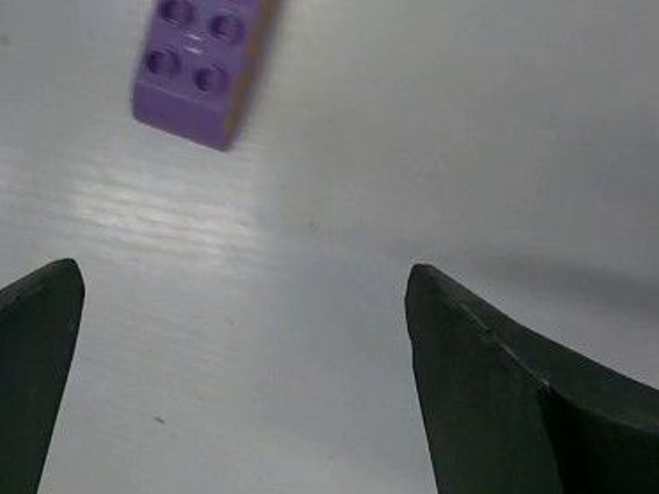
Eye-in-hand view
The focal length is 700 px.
**Question:** pixel 624,162 vs pixel 34,363, which is further away
a: pixel 624,162
b: pixel 34,363
**Answer:** a: pixel 624,162

**Question:** Give me the range from the camera to pixel 636,455.
a: 6 cm
b: 3 cm
**Answer:** a: 6 cm

**Question:** Which of these two is further from the camera: pixel 282,422, pixel 480,84?
a: pixel 282,422
b: pixel 480,84
**Answer:** a: pixel 282,422

**Question:** Determine whether pixel 208,103 is located at a distance greater than 30 cm from the camera.
a: No
b: Yes
**Answer:** a: No

